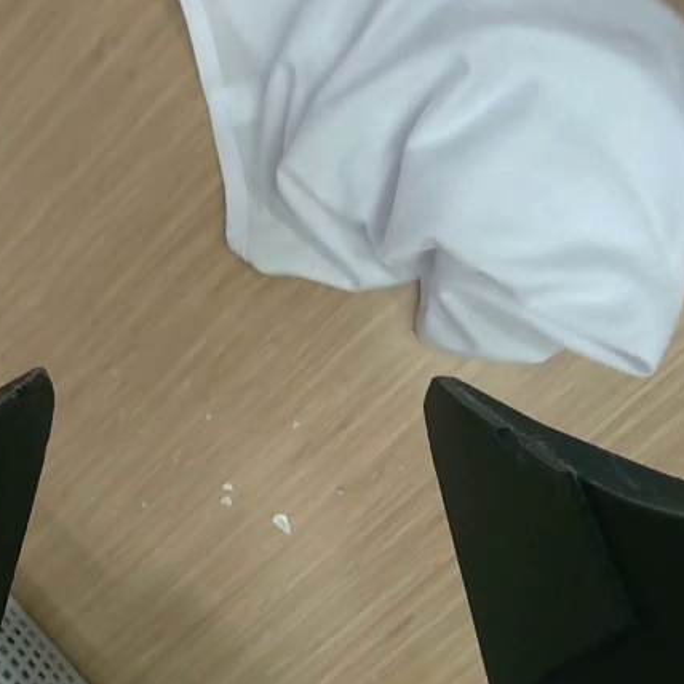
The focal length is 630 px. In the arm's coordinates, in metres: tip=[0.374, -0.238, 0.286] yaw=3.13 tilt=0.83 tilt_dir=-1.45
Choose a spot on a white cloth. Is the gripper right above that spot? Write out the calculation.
White cloth: at (454, 106)
Going straight down, the gripper lands at: (304, 312)
Offset right in the image ≈ 0.082 m
Offset up in the image ≈ 0.114 m
Image right, in the arm's axes = (cos(yaw), sin(yaw)) = (cos(3.13), sin(3.13)) = (-1.000, 0.012)
Image up, in the arm's axes = (-sin(yaw), cos(yaw)) = (-0.012, -1.000)
Move = offset right × image right + offset up × image up = 0.082 × (-1.000, 0.012) + 0.114 × (-0.012, -1.000) = (-0.083, -0.113) m
New position = tip + move = (0.374, -0.238) + (-0.083, -0.113) = (0.291, -0.351) m
Distance to move = √((-0.083)² + (-0.113)²) = 0.140 m
Lined up (within 0.02 m)? 0.140 ≥ 0.02, so no
